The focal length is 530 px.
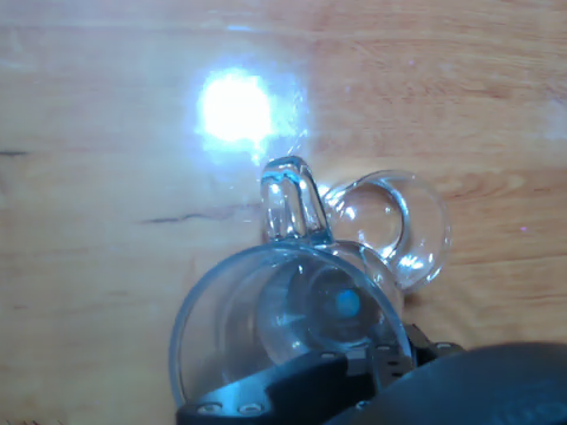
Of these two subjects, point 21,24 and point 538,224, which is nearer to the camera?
point 21,24

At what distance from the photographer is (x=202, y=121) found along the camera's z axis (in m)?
0.456

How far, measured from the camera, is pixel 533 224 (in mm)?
476

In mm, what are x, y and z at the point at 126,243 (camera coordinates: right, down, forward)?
(-132, 26, 458)

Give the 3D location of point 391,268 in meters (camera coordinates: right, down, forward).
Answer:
(0.096, 0.050, 0.471)

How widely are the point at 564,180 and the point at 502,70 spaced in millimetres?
114

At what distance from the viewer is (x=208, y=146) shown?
18.02 inches

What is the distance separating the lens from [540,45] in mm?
469

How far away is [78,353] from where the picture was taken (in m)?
0.460

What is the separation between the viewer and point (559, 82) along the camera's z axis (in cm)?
47.2

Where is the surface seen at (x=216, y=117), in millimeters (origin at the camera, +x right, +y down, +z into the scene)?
(-57, -81, 457)

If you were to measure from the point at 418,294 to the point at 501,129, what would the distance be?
0.165 metres

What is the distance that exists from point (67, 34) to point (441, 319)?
40.0 cm

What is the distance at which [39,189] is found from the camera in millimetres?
452

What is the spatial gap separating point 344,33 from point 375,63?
3.6cm

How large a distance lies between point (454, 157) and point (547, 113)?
0.308 ft

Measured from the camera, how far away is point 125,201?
0.456 meters

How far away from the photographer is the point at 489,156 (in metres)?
0.471

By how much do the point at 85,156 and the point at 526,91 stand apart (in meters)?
0.386
